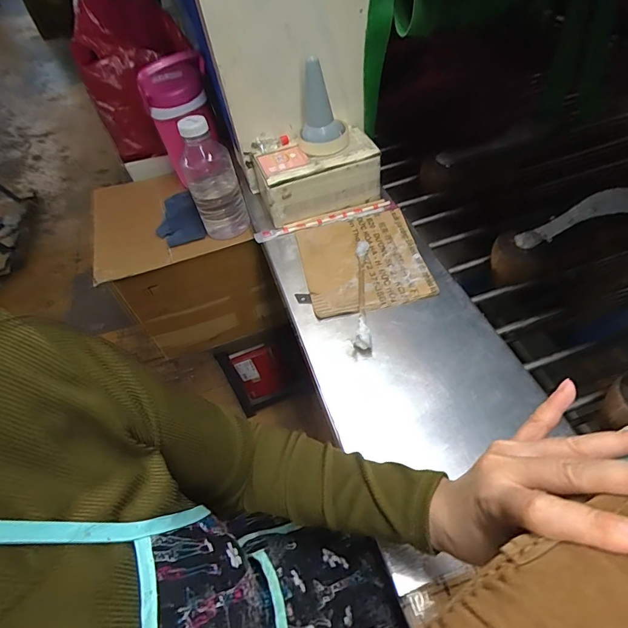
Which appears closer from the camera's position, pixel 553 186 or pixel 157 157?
pixel 553 186

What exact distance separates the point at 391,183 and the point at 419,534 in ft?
2.291

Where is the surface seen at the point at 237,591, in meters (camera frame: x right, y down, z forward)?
(-0.045, 0.164, 0.242)

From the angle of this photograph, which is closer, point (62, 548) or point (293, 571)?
point (62, 548)

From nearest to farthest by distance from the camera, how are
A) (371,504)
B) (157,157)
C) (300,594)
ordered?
(371,504)
(300,594)
(157,157)

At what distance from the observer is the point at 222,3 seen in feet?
1.713

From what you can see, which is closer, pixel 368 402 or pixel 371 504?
pixel 371 504

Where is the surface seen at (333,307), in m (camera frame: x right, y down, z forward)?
(0.026, -0.010, 0.567)

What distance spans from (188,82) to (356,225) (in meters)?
0.442

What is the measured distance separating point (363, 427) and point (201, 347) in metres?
0.657

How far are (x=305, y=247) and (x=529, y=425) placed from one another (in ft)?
1.517

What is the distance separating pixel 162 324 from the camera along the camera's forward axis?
0.920 metres

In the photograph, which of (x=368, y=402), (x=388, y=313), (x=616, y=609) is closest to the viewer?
(x=616, y=609)

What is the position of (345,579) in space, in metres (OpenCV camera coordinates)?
(0.029, 0.250, 0.385)

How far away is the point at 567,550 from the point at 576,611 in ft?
0.088

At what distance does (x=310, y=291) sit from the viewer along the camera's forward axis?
23.44 inches

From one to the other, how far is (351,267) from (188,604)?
1.541ft

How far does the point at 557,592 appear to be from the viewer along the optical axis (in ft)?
0.558

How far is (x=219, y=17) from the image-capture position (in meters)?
0.545

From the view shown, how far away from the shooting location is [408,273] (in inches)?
23.42

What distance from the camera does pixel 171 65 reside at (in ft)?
2.358

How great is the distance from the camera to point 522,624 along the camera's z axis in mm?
164

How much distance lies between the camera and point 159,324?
91.8 centimetres
